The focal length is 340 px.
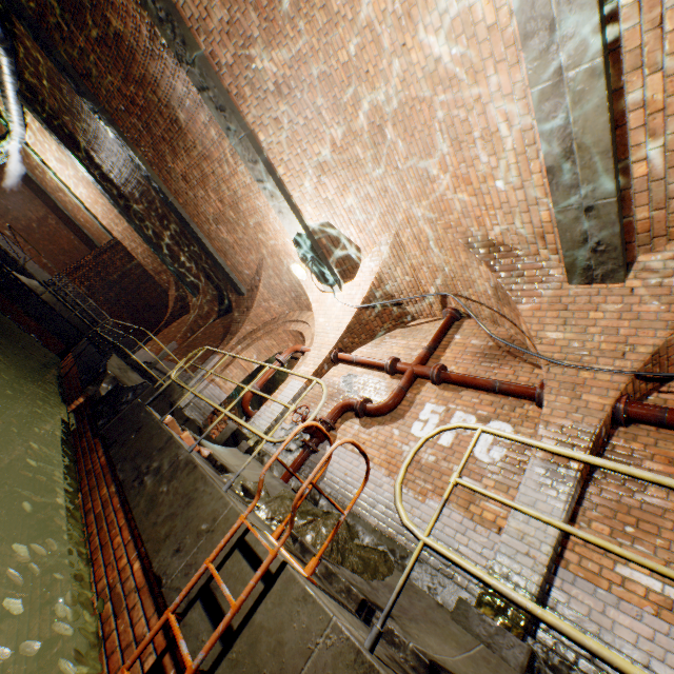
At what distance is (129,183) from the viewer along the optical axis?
12.0m

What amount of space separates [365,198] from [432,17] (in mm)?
2611

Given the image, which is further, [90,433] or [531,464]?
[90,433]

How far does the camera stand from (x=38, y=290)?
49.2ft

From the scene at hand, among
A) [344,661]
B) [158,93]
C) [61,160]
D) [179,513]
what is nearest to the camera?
[344,661]

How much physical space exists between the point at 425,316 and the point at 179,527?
5771 mm

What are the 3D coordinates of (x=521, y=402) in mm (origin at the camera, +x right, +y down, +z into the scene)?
(2530, 901, 4613)

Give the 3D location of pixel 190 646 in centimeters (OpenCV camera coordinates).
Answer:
(-85, 178, 194)

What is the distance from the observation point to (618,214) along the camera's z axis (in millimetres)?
3490

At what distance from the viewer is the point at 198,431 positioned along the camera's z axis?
20.2 ft

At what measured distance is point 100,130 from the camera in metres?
10.4

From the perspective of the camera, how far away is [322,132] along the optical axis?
546 centimetres

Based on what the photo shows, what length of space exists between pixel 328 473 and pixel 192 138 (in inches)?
312

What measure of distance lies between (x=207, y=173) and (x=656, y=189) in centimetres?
864

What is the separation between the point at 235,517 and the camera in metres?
2.50

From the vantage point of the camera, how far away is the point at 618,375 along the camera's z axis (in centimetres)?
380

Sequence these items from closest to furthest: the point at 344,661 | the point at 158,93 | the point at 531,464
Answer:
the point at 344,661 → the point at 531,464 → the point at 158,93

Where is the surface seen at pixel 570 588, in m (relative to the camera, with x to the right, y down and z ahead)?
(2.10, 2.26, 3.03)

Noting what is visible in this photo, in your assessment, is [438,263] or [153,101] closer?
[438,263]

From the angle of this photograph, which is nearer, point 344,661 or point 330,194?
point 344,661

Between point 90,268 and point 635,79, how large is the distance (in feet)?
66.4

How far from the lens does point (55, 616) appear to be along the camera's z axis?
278 cm

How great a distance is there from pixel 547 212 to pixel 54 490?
7.39 m
